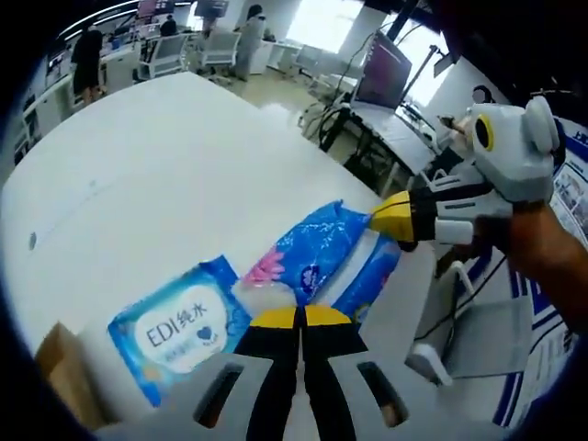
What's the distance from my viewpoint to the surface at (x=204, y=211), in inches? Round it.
about 10 in

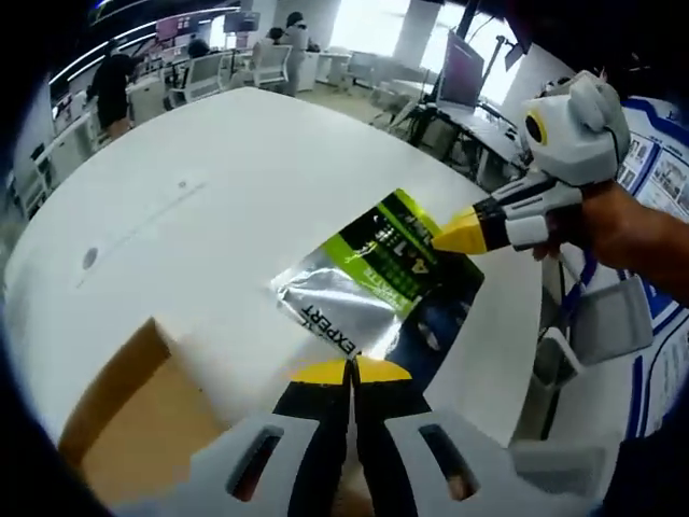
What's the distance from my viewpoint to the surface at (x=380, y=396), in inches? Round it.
about 3 in

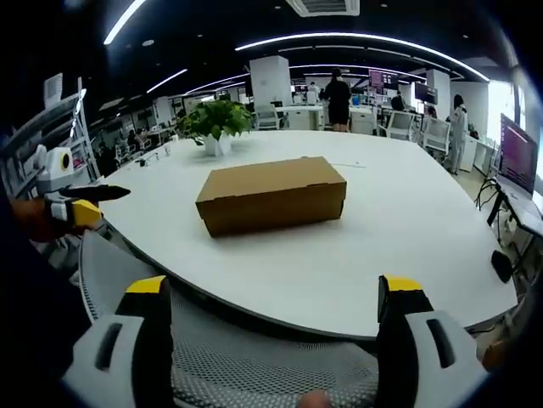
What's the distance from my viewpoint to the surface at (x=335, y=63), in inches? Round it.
about 177 in

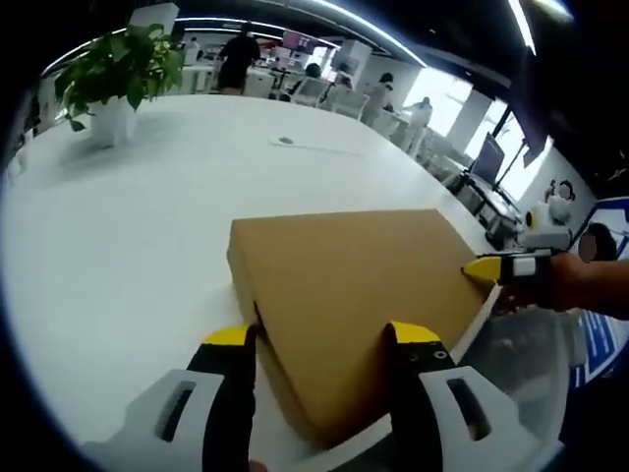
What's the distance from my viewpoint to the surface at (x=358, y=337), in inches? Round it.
about 4 in

